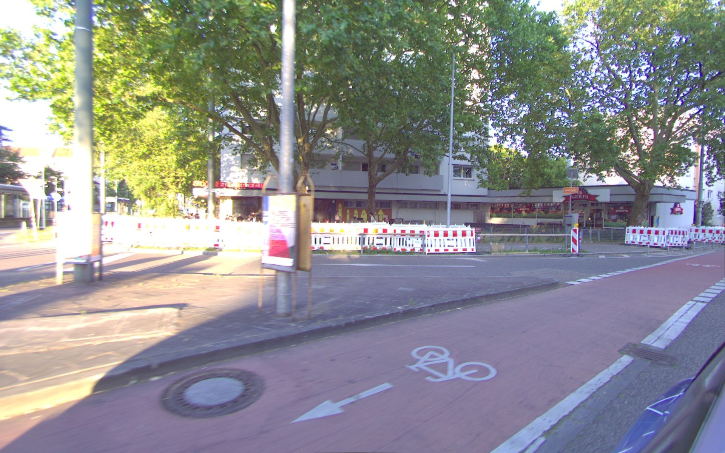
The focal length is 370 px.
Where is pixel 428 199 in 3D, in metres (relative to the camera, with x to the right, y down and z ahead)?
(7.00, -2.15, 36.96)

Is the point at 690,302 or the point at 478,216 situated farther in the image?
the point at 478,216

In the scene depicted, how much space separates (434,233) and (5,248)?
16495 mm

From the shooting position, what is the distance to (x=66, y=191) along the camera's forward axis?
3207cm

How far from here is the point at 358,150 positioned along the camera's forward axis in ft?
112

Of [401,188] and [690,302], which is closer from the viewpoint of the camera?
[690,302]

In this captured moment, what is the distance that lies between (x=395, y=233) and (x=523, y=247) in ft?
23.2

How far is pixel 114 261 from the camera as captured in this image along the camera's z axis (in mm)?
10745

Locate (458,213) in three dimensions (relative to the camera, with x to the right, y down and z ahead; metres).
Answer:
(10.20, -0.88, 37.66)

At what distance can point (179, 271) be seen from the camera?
9145 millimetres

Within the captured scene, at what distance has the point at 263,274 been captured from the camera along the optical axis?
4.92m

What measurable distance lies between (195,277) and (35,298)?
281 cm

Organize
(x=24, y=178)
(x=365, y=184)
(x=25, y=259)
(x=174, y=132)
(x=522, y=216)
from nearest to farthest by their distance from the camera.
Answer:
(x=25, y=259) → (x=24, y=178) → (x=174, y=132) → (x=365, y=184) → (x=522, y=216)

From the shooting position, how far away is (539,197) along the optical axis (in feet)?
112

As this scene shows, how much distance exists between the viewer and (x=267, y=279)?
24.7ft

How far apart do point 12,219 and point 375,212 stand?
32505 millimetres

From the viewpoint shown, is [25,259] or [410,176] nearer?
[25,259]

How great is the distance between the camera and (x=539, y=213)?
3592 centimetres

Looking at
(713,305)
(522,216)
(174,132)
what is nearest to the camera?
(713,305)

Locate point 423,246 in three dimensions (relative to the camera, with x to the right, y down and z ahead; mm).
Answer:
(3301, 1151, 18656)

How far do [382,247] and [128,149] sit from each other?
30607 mm

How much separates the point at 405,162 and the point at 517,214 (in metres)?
14.3

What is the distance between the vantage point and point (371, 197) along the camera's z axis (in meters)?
29.1
